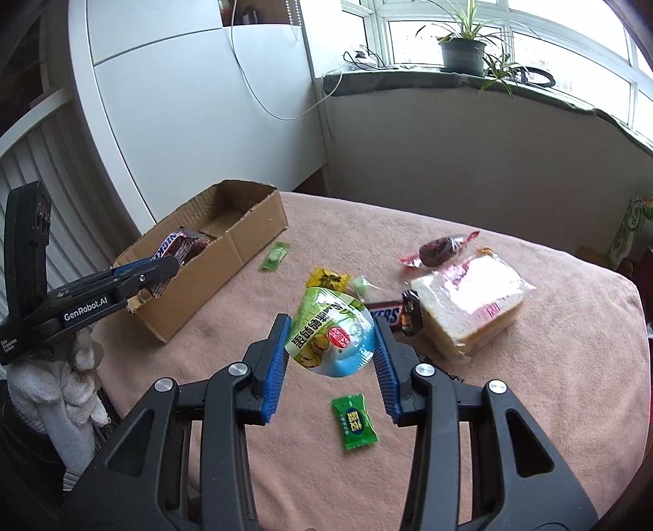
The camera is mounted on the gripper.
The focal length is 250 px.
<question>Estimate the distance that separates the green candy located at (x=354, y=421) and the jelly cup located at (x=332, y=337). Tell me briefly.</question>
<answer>4.4in or so.</answer>
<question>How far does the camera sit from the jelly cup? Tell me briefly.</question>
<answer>Estimated at 3.9in.</answer>
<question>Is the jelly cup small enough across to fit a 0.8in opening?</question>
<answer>No</answer>
